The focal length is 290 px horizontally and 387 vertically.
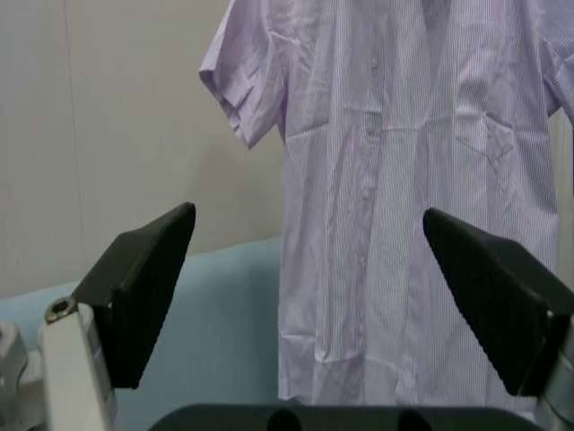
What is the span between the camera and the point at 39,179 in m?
0.536

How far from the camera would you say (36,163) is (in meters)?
0.532

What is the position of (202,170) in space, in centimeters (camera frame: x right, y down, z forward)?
(-20.2, -8.6, 71.7)

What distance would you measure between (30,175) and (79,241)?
0.119 metres

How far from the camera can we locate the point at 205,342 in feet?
2.022

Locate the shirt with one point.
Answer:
(404, 180)

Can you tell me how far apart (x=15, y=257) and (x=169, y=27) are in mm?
458

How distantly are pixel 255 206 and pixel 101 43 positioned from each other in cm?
44.9

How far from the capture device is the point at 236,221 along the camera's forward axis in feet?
2.595

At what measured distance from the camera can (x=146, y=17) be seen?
630mm

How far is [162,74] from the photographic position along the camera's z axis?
0.649 m

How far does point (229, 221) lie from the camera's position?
77.7 centimetres

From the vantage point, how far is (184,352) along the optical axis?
1.923ft

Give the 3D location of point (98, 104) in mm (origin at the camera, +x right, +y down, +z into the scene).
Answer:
(-373, -168, 578)

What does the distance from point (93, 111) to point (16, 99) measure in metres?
0.115
